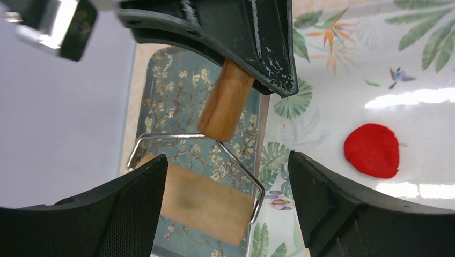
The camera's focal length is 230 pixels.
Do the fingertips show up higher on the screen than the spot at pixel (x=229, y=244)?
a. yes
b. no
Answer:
a
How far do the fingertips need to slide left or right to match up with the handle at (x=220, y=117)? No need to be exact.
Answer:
Left: 8 millimetres
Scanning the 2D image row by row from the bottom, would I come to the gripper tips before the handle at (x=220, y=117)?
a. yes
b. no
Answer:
a
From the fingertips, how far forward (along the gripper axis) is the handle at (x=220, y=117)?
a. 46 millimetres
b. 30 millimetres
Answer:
b
